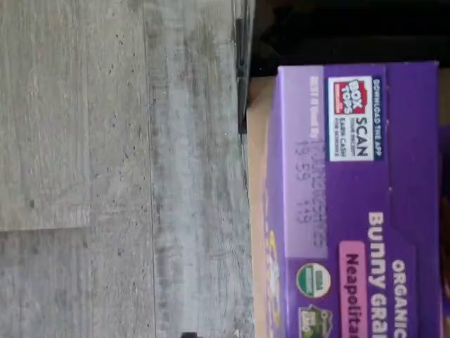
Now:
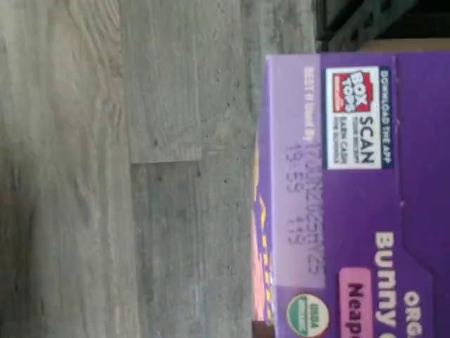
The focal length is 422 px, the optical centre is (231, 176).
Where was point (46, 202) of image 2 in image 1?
out of view
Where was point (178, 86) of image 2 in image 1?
[63, 134]
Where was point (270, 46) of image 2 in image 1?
[179, 83]
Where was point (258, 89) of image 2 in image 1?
[164, 136]
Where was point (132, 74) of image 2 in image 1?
[7, 119]
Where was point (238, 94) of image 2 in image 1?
[139, 143]
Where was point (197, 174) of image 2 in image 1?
[82, 245]
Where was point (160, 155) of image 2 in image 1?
[37, 220]
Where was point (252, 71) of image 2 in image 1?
[157, 114]
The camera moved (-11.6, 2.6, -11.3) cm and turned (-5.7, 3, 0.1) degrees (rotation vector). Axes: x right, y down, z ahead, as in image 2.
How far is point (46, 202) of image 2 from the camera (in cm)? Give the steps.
In image 1: out of view, so can't triangulate
Depth by eye ≈ 49.4 cm
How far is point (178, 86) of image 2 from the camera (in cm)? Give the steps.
In image 1: (63, 134)
Lens distortion: small
With the camera's turn undone = (63, 134) rotated by (5.7, -3, -0.1) degrees = (34, 90)
Parallax in x = 34 − 178 = -144 px
Pixels from centre = 34 − 231 = -197 px
Depth = (focal length × move right − pixels from centre × move ahead) ÷ parallax = (422 × (-11.6) − (-197) × (-11.3)) ÷ (-144) = (-4895.2 − 2226.1) ÷ (-144) = -7121.3 ÷ (-144) = 49.5 cm
